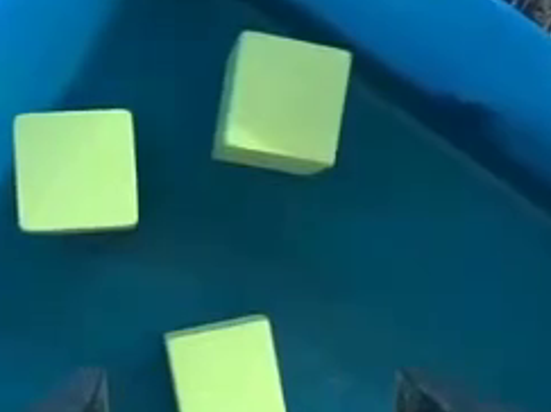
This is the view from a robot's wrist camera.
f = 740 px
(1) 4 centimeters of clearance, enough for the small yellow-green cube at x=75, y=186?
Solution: Yes.
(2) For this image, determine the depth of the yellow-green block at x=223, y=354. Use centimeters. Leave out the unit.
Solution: 20.1
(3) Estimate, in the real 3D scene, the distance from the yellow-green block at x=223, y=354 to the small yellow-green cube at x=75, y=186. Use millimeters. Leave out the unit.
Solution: 60
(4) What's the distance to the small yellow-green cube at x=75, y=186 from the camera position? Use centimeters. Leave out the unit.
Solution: 18.3
